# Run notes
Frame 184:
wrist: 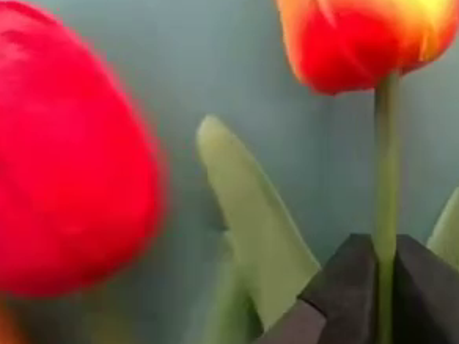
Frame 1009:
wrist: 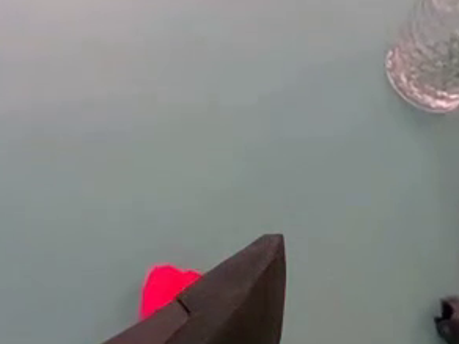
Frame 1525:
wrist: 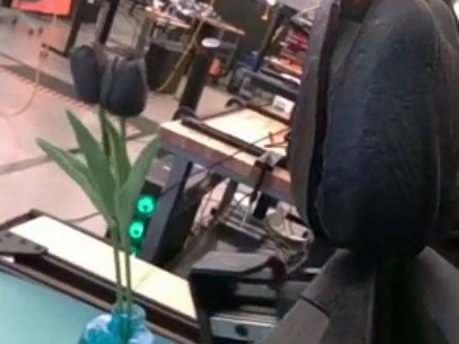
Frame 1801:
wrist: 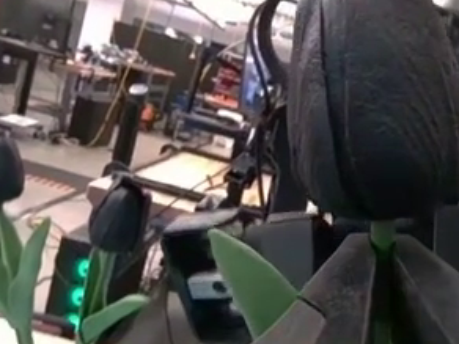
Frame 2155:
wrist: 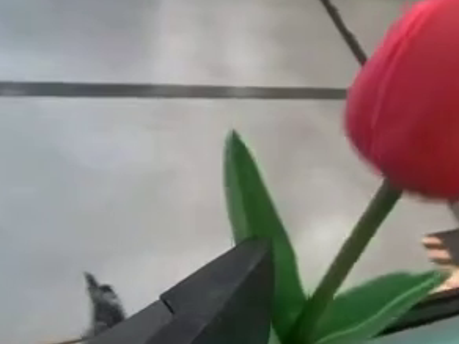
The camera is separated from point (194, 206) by 157.4 cm.
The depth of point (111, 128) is 174.0 cm.
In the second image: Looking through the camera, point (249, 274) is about 8.4 cm away.
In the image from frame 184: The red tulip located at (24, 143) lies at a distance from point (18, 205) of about 0.9 cm.
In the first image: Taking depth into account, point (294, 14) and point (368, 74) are 1.5 cm apart.
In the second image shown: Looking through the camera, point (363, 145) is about 29.7 cm away.
